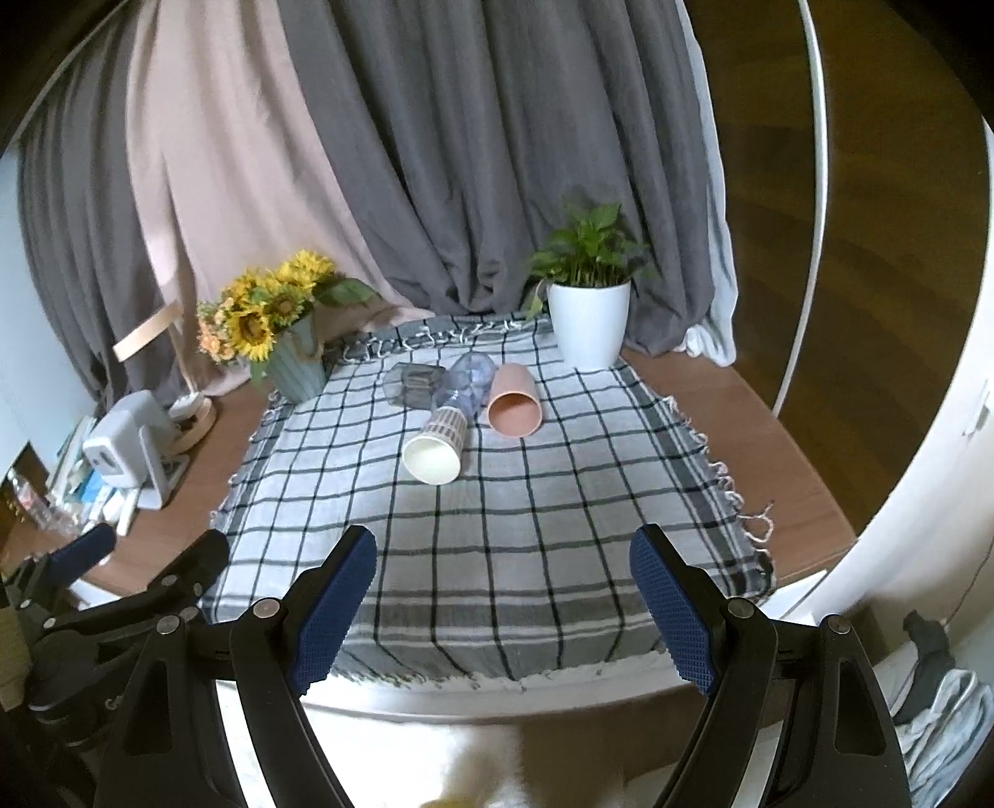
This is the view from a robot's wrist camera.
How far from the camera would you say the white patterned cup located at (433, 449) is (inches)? The white patterned cup located at (433, 449) sits about 17.9 in away.
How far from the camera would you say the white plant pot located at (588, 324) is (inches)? The white plant pot located at (588, 324) sits about 22.9 in away.
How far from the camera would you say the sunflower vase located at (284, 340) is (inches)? The sunflower vase located at (284, 340) sits about 22.9 in away.
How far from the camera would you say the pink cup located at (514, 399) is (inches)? The pink cup located at (514, 399) sits about 21.0 in away.
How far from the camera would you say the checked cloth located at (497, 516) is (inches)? The checked cloth located at (497, 516) sits about 17.0 in away.
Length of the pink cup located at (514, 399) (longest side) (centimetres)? Somewhere around 11.2 cm.
